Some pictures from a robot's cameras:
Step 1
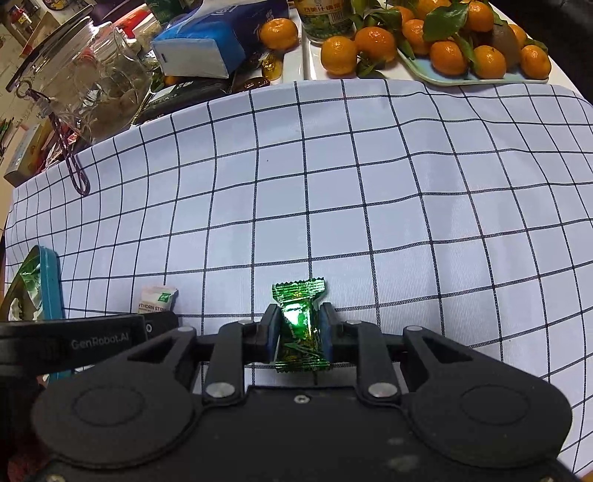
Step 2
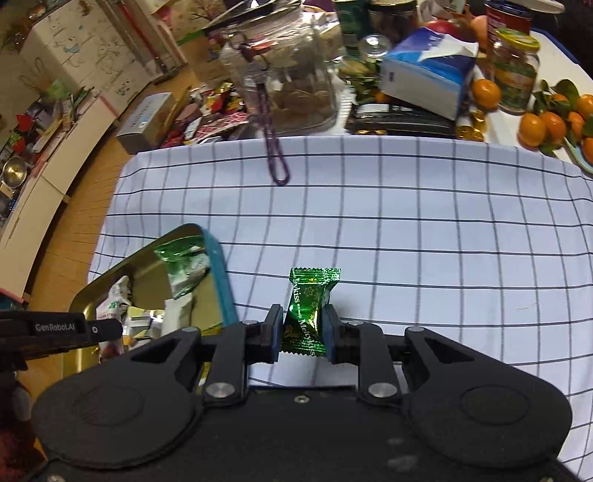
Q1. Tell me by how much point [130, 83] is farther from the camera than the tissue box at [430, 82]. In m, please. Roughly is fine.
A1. 1.48 meters

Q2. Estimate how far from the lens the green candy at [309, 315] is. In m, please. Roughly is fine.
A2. 0.13 meters

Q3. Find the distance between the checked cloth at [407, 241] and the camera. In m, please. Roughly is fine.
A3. 0.26 meters

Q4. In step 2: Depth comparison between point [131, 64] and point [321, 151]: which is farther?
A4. point [131, 64]

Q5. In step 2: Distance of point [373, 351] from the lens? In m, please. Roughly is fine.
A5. 0.07 meters

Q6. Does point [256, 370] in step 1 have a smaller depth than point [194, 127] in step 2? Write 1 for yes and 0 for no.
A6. 1

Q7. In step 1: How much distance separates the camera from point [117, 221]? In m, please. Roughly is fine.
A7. 0.25 meters

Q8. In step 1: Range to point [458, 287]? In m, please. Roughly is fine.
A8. 0.16 meters

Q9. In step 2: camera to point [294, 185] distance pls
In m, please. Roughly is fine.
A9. 0.31 meters

